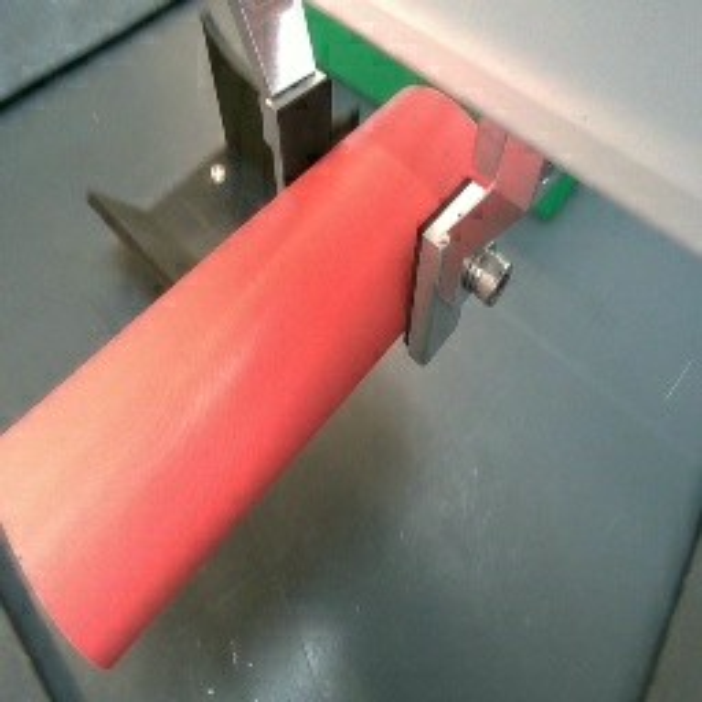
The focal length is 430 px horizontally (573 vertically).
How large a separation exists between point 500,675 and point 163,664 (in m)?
0.140

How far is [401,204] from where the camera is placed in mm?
134

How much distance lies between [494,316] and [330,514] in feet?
0.422

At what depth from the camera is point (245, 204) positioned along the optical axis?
283mm

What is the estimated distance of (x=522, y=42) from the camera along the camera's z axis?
6.4cm

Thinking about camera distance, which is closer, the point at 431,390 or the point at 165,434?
the point at 165,434

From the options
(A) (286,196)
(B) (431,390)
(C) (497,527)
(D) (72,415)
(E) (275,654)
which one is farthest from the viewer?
(B) (431,390)

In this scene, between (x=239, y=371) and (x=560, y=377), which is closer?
(x=239, y=371)

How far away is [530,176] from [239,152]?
248mm

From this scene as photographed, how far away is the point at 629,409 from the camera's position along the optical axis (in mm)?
223

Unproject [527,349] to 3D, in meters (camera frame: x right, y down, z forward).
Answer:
(0.104, 0.000, 0.240)

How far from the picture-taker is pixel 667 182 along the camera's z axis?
0.191ft

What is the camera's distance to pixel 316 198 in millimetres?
133

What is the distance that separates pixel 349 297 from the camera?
0.125 m

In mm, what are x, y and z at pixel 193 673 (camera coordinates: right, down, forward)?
(-62, 101, 176)

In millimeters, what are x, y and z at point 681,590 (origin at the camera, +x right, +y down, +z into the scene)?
(146, 78, 183)

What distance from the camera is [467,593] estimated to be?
7.38 inches

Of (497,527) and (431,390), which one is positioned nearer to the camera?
(497,527)

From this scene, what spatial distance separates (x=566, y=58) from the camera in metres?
0.061

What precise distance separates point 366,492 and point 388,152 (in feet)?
0.397

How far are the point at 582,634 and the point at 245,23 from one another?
21.6cm

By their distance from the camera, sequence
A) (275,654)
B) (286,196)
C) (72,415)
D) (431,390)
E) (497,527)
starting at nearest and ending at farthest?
(72,415), (286,196), (275,654), (497,527), (431,390)

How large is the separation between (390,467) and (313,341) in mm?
108
